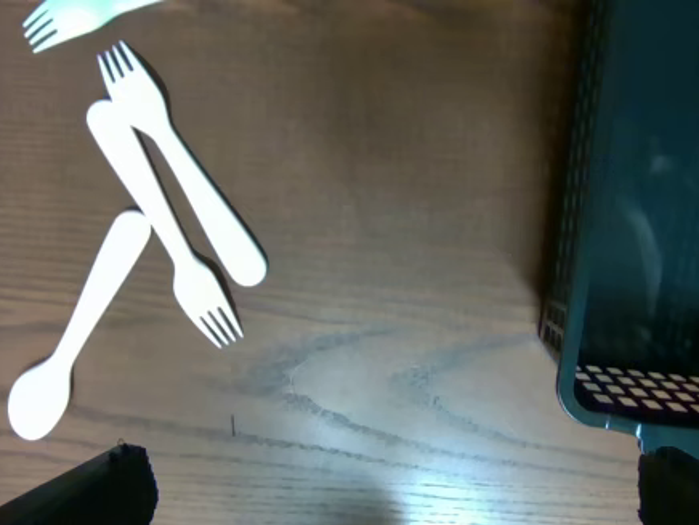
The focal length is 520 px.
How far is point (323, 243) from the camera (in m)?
0.31
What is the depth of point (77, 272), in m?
0.32
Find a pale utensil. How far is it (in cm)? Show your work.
Position in the image: (40, 392)
Edges: (20, 435), (132, 210)
Size in the image = √((132 - 20)² + (435 - 210)²) = 251 px
Real size ≈ 16.1 cm
Depth = focal length × real size / size in the image = 520 × 16.1 / 251 = 33.4 cm
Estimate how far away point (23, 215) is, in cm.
31.1
